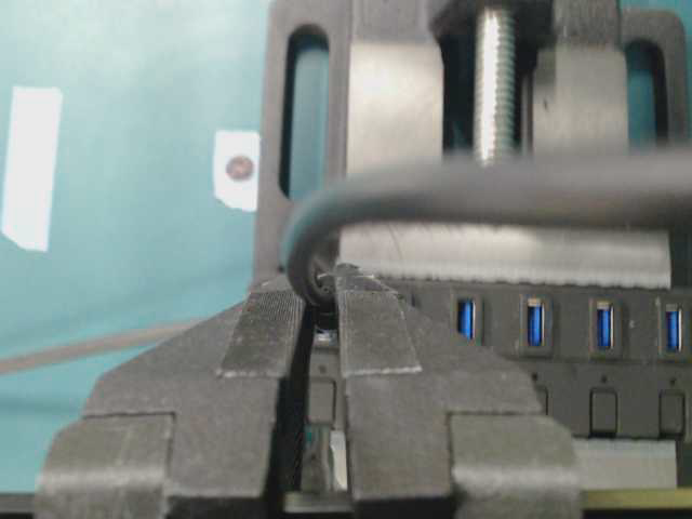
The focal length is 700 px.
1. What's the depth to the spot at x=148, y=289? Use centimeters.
Around 26.0cm
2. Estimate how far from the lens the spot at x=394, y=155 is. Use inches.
Around 9.4in
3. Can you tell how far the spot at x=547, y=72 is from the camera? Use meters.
Around 0.244m
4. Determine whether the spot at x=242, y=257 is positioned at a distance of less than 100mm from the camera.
Nope
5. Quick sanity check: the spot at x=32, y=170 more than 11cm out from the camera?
Yep
